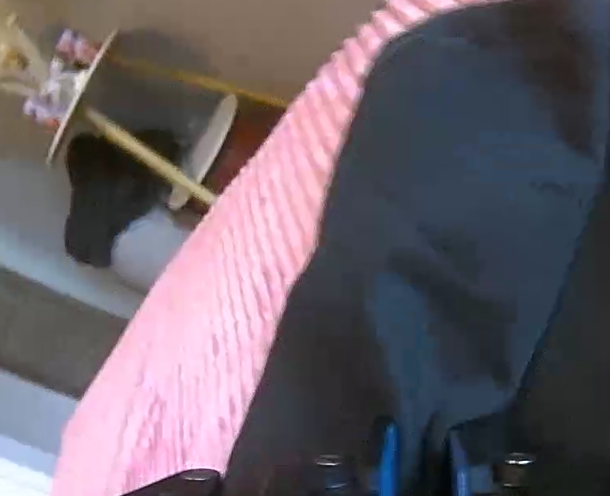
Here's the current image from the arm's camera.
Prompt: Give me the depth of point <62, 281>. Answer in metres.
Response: 2.622

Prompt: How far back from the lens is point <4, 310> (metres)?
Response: 2.748

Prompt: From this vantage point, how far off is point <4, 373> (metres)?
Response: 3.055

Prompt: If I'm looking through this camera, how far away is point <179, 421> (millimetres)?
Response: 403

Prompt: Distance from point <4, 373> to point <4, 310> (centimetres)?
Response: 52.8

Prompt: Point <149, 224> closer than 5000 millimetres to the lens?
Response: yes

